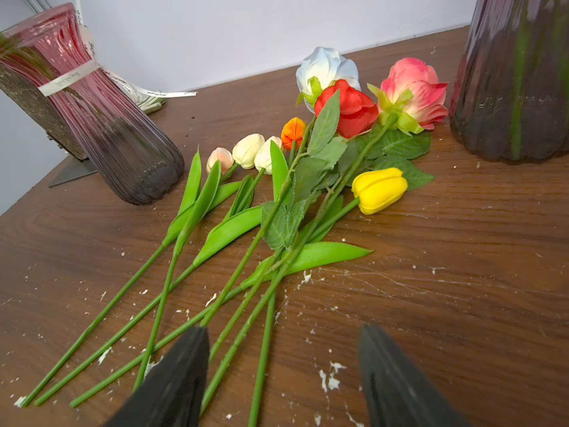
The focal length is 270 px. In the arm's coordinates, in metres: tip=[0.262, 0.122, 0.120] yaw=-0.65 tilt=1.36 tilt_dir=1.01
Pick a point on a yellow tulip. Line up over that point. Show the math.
Yellow tulip: pixel (380, 187)
Spot straight below the gripper: (338, 419)
Error right in the image ≈ 0.068 m
Error up in the image ≈ 0.135 m
Image right, in the arm's axes = (cos(yaw), sin(yaw)) = (cos(-0.65), sin(-0.65)) = (0.796, -0.605)
Image up, in the arm's axes = (-sin(yaw), cos(yaw)) = (0.605, 0.796)
Move = error right × image right + error up × image up = 0.068 × (0.796, -0.605) + 0.135 × (0.605, 0.796) = (0.136, 0.066) m
Target = tip + move = (0.262, 0.122) + (0.136, 0.066) = (0.398, 0.188) m
Distance to move = √(0.136² + 0.066²) = 0.151 m
Already lined up (within 0.02 m)? 0.151 ≥ 0.02, so no
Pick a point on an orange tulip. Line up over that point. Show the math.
Orange tulip: pixel (292, 132)
Spot straight below the gripper: (338, 419)
Error right in the image ≈ 0.000 m
Error up in the image ≈ 0.249 m
Image right, in the arm's axes = (cos(yaw), sin(yaw)) = (cos(-0.65), sin(-0.65)) = (0.796, -0.605)
Image up, in the arm's axes = (-sin(yaw), cos(yaw)) = (0.605, 0.796)
Move = error right × image right + error up × image up = 0.000 × (0.796, -0.605) + 0.249 × (0.605, 0.796) = (0.151, 0.198) m
Target = tip + move = (0.262, 0.122) + (0.151, 0.198) = (0.413, 0.320) m
Distance to move = √(0.151² + 0.198²) = 0.249 m
Already lined up (within 0.02 m)? 0.249 ≥ 0.02, so no
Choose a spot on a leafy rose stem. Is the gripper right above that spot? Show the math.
Leafy rose stem: pixel (287, 261)
Spot straight below the gripper: (338, 419)
Error right in the image ≈ -0.020 m
Error up in the image ≈ 0.098 m
Image right, in the arm's axes = (cos(yaw), sin(yaw)) = (cos(-0.65), sin(-0.65)) = (0.796, -0.605)
Image up, in the arm's axes = (-sin(yaw), cos(yaw)) = (0.605, 0.796)
Move = error right × image right + error up × image up = -0.020 × (0.796, -0.605) + 0.098 × (0.605, 0.796) = (0.043, 0.090) m
Target = tip + move = (0.262, 0.122) + (0.043, 0.090) = (0.305, 0.212) m
Distance to move = √(0.043² + 0.090²) = 0.100 m
Lined up (within 0.02 m)? 0.100 ≥ 0.02, so no
